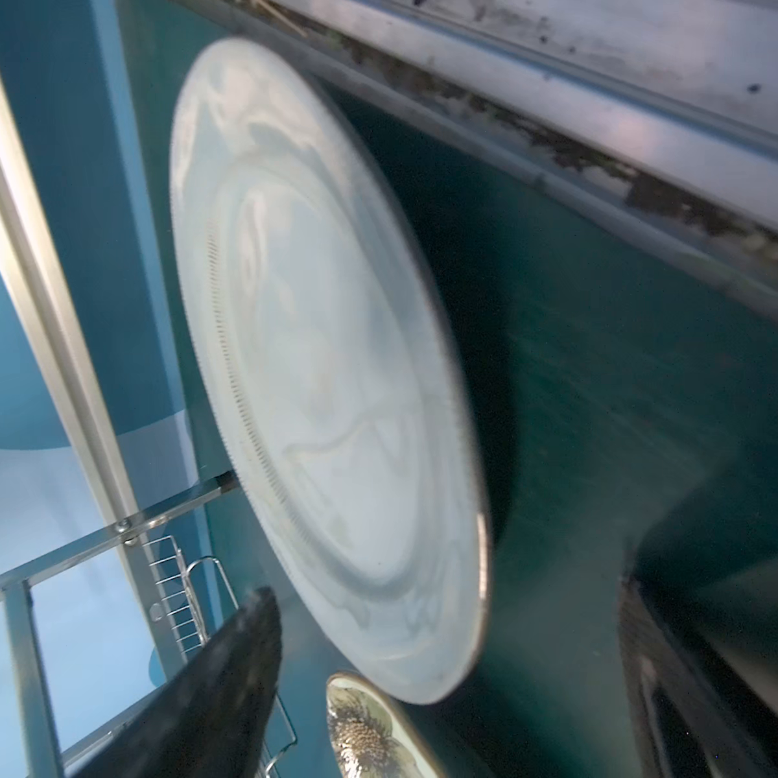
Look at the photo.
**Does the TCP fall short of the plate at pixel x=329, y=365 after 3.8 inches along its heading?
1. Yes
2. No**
2. No

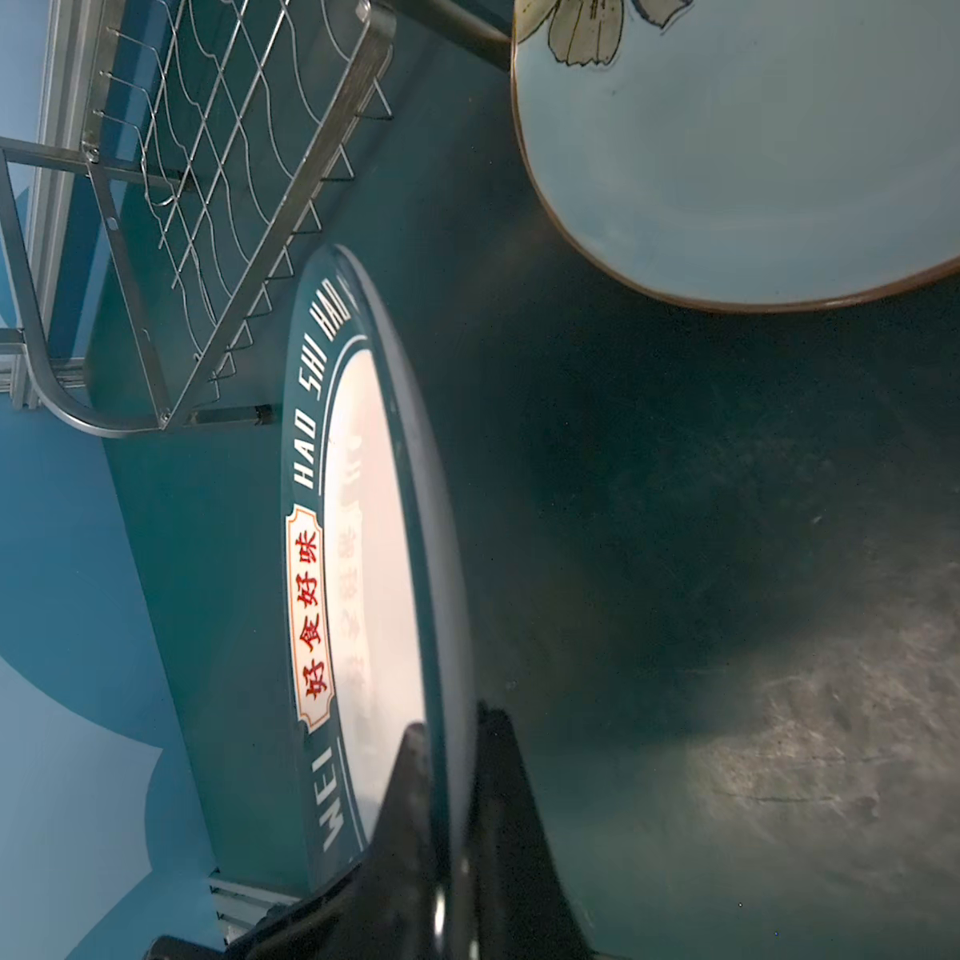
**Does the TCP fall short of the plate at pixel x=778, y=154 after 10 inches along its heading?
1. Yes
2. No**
2. No

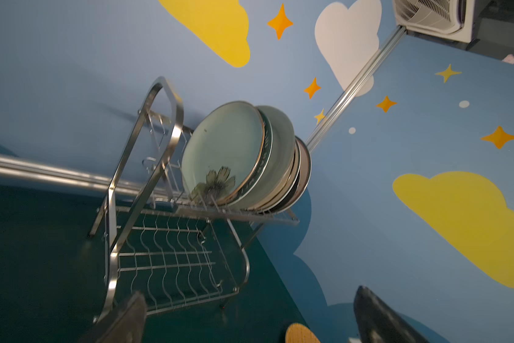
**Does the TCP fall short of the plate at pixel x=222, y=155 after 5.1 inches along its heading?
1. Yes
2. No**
1. Yes

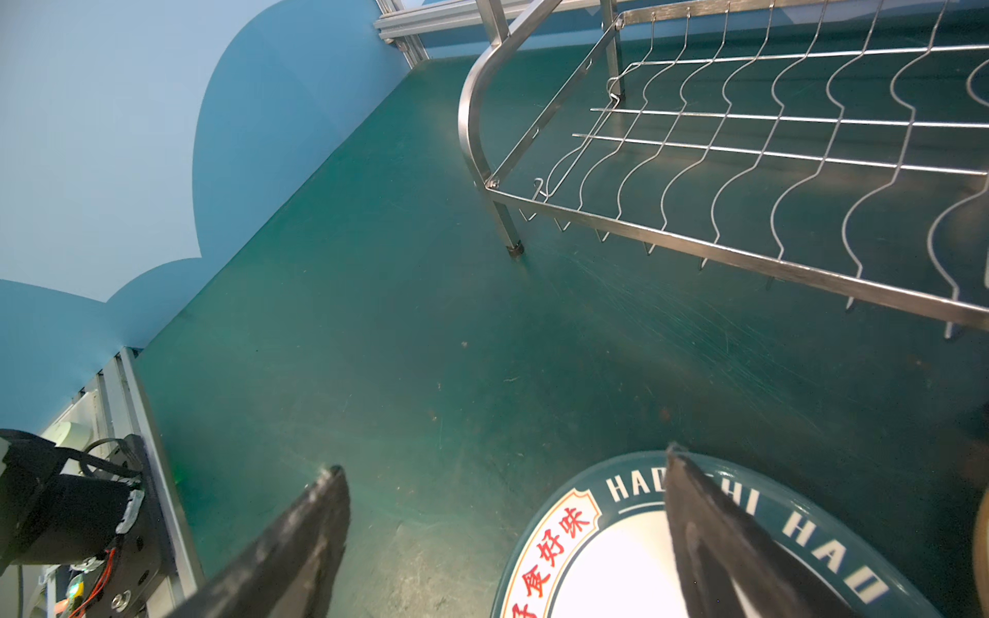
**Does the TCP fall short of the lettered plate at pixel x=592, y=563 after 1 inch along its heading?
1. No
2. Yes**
2. Yes

